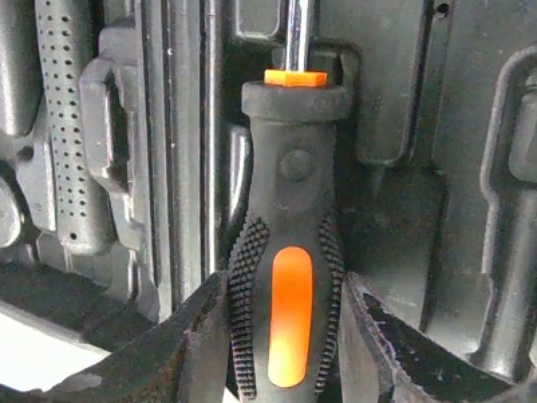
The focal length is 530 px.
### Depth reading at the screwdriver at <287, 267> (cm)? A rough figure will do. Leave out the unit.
13

